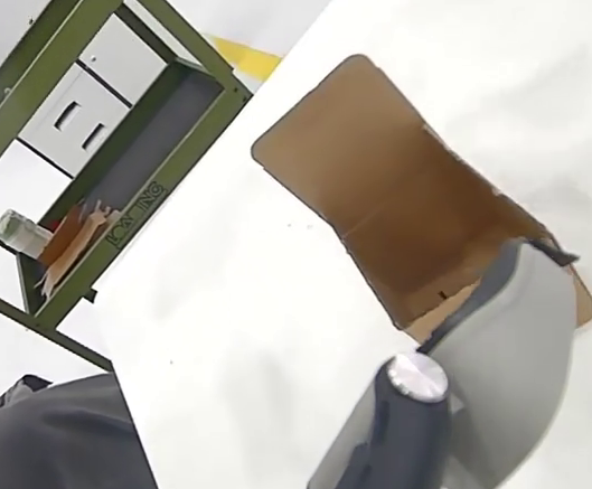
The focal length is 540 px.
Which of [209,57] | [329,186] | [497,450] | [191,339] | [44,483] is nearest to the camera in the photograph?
[497,450]

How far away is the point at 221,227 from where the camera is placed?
0.577 metres

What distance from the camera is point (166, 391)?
513 millimetres

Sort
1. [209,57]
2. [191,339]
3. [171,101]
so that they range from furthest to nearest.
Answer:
[171,101], [209,57], [191,339]

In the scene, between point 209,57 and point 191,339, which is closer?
point 191,339

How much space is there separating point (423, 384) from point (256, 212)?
18.86 inches

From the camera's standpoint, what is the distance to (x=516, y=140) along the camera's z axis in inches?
16.53

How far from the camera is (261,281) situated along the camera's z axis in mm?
506

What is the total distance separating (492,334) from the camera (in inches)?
3.39

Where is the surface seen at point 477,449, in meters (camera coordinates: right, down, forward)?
(0.025, 0.029, 0.084)

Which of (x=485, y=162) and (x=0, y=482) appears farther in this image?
(x=0, y=482)

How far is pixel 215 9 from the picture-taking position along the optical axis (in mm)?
2278

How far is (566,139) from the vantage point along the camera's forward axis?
397 millimetres

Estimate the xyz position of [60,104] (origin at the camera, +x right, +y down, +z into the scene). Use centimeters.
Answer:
(-80.5, -49.1, 171.2)

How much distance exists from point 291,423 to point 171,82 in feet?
3.187

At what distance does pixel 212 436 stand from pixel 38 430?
0.944 ft

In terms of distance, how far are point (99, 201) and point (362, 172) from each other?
0.969 m

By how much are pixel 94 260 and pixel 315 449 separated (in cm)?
74.7

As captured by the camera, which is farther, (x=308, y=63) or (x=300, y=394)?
(x=308, y=63)

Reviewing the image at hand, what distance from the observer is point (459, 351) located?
85mm

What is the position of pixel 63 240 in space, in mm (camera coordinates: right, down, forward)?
(-514, -9, 1117)

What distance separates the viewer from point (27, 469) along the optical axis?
58.8 cm

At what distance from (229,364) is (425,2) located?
38.9 cm
